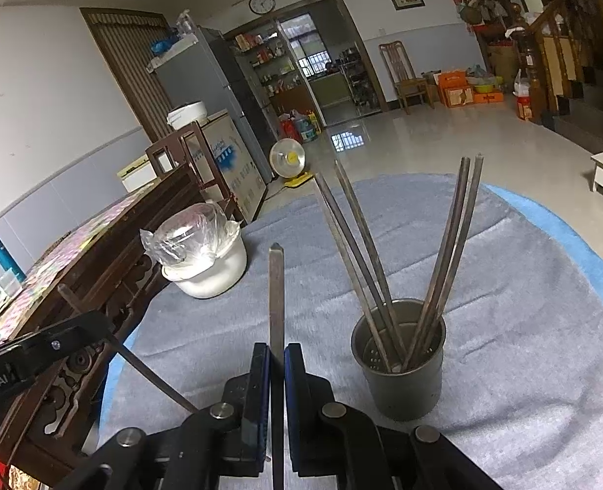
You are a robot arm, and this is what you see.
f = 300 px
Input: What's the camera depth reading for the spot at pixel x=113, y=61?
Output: That's 1.94 m.
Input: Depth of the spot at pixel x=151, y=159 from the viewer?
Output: Roughly 1.59 m.
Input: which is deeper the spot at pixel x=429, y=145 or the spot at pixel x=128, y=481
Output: It's the spot at pixel x=429, y=145.
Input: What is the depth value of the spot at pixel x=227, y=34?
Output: Its depth is about 3.64 m.
